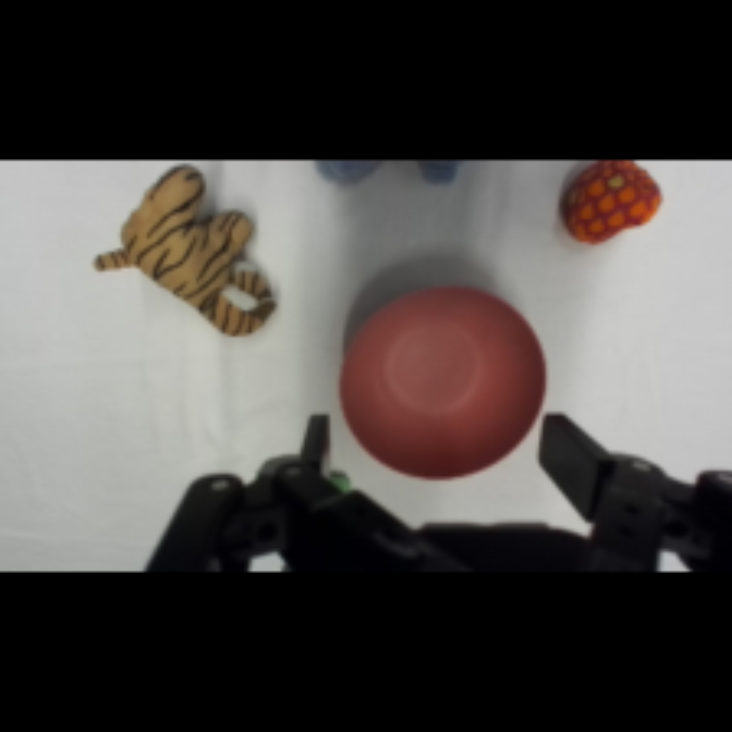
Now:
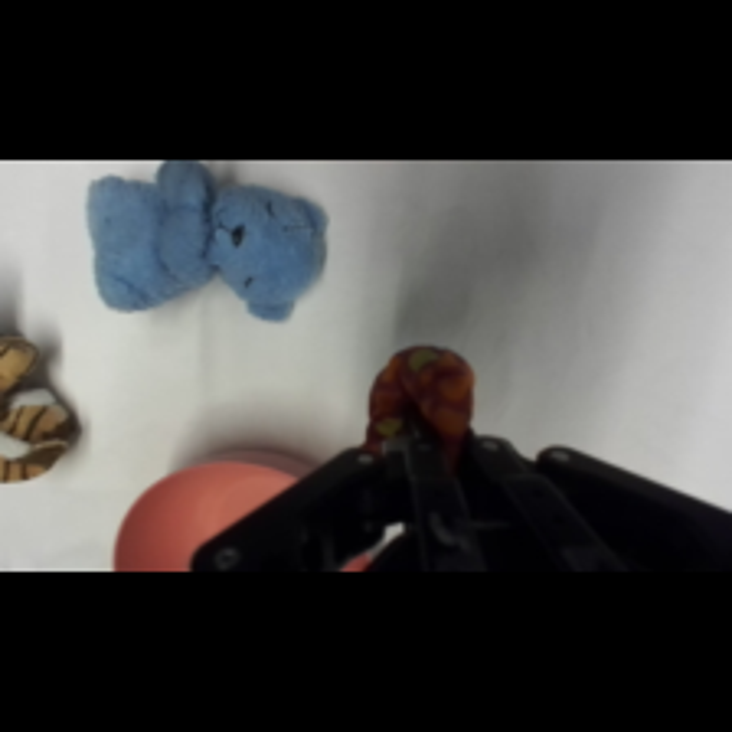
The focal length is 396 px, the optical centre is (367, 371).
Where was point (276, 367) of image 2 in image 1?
[439, 226]
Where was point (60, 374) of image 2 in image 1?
[254, 250]
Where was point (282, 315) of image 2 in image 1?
[448, 178]
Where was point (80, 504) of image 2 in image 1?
[271, 364]
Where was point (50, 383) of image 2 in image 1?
[248, 258]
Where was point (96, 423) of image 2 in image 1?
[285, 291]
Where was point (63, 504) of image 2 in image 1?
[257, 366]
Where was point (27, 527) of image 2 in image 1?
[225, 389]
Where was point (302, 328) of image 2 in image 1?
[462, 189]
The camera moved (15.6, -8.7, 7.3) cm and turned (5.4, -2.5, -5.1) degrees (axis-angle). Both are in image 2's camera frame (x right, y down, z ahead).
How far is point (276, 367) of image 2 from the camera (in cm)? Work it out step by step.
Match in image 1: (439, 226)
Lens distortion: small
With the camera's turn undone = (439, 226) rotated by (-5.4, 2.5, 5.1) degrees = (465, 273)
Disparity in x = 465 - 276 = 189 px
Pixels from centre = 465 - 367 = 98 px
Depth = (focal length * move right - pixels from centre * move ahead) / disparity = (396 * 15.6 - 98 * 7.3) / 189 = (6177.6 - 715.4) / 189 = 5462.2 / 189 = 28.9 cm
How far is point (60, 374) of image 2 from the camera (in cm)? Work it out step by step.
Match in image 1: (254, 250)
Lens distortion: small
With the camera's turn undone = (254, 250) rotated by (-5.4, 2.5, 5.1) degrees = (284, 282)
Disparity in x = 284 - 60 = 224 px
Pixels from centre = 284 - 367 = -83 px
Depth = (focal length * move right - pixels from centre * move ahead) / disparity = (396 * 15.6 - (-83) * 7.3) / 224 = (6177.6 - (-605.9)) / 224 = 6783.5 / 224 = 30.3 cm
